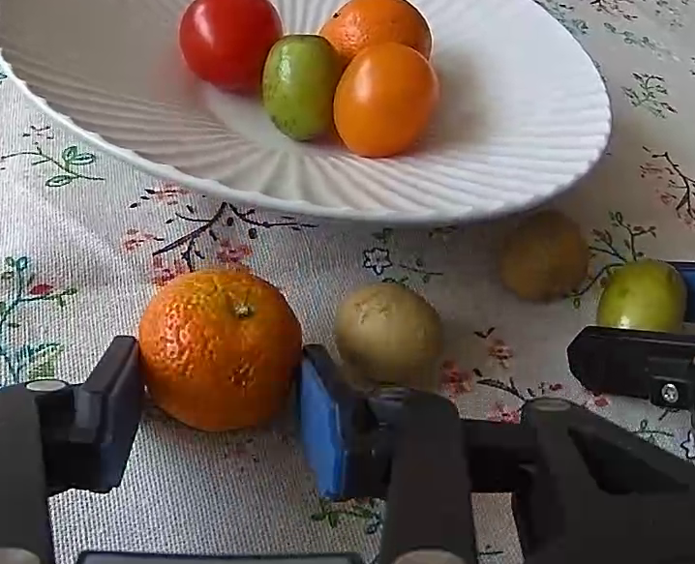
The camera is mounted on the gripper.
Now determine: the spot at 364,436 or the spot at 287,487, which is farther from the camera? The spot at 287,487.
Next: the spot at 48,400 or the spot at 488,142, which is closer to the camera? The spot at 48,400 is the nearer one.
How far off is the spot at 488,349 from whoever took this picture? It's roughly 20.0cm from the lens.
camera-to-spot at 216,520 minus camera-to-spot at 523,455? That's about 5.0cm.
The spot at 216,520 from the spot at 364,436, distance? My estimate is 5.7cm.
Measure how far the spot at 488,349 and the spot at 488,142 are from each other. It's about 6.9cm.
